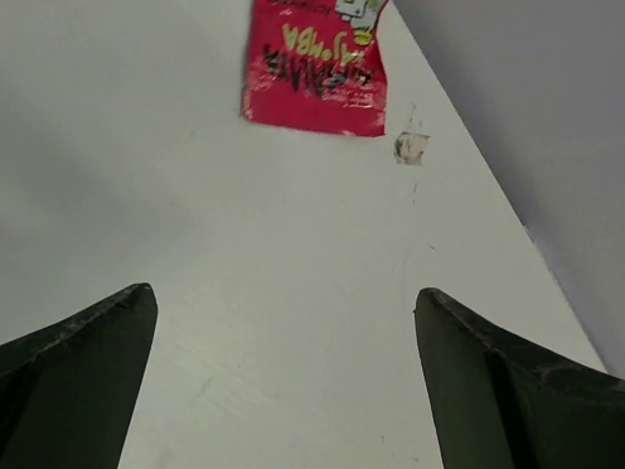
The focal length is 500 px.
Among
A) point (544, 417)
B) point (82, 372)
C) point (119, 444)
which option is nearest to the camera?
point (544, 417)

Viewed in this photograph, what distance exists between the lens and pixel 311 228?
11.09 inches

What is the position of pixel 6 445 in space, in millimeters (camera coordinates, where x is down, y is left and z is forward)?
(33, 48, 75)

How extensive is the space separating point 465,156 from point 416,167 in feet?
0.167

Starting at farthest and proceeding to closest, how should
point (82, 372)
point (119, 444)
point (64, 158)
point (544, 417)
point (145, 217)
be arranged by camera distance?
point (145, 217), point (64, 158), point (119, 444), point (82, 372), point (544, 417)

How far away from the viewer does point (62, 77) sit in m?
0.204

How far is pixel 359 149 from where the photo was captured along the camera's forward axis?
0.299 meters

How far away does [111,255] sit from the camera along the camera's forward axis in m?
0.219

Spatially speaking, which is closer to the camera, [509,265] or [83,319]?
[83,319]

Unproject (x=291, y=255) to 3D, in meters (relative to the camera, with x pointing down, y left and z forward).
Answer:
(0.012, 0.012, 0.275)

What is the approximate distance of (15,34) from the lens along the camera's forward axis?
19.4 centimetres

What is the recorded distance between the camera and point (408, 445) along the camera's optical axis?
337 millimetres

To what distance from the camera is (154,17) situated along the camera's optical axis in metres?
0.225

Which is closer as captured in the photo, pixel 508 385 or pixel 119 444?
pixel 508 385

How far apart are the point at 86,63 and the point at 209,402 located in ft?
0.560

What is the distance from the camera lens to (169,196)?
0.234 meters

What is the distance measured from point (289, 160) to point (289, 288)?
7.0 centimetres

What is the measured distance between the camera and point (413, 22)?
321 millimetres

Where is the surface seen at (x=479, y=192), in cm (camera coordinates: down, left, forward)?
(-3.1, -12.2, 36.6)

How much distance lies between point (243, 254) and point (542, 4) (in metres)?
0.206

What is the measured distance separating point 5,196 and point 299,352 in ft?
0.546

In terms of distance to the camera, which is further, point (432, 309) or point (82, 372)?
point (432, 309)

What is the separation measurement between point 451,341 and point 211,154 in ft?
0.549
